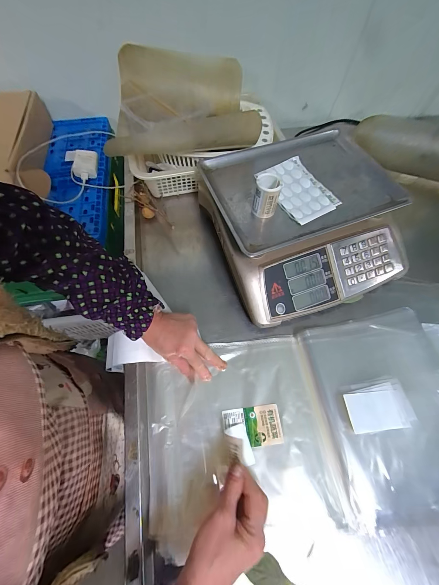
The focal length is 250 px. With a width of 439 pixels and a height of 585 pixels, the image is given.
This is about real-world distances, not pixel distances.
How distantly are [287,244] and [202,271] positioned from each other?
193 millimetres

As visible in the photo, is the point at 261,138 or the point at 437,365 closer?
the point at 437,365

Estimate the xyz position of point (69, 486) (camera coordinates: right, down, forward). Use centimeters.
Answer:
(-17.6, 22.7, 28.9)

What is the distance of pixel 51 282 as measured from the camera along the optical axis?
0.992 feet

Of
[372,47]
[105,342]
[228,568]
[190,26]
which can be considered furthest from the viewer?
[105,342]

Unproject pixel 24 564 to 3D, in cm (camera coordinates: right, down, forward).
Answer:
(-13.6, 19.0, 17.3)

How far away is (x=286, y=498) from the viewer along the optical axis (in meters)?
0.35

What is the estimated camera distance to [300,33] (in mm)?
522

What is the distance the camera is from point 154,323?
0.38 m

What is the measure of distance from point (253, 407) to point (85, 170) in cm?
59.2

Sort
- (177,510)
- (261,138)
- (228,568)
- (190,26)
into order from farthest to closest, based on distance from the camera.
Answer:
(261,138)
(190,26)
(177,510)
(228,568)

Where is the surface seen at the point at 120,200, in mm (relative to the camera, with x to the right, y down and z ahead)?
(-258, -241, 646)

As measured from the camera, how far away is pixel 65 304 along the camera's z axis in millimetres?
814

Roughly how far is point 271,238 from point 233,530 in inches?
15.43

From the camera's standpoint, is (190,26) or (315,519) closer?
(315,519)

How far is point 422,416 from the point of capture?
400 millimetres

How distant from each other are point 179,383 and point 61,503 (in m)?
0.19

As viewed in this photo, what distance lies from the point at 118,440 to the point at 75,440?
153mm

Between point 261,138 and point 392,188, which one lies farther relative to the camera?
point 261,138

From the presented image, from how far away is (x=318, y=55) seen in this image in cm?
61.0

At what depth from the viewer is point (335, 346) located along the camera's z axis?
43.6cm

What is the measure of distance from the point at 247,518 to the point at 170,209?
1.955 ft

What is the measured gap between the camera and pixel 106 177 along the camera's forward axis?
572mm
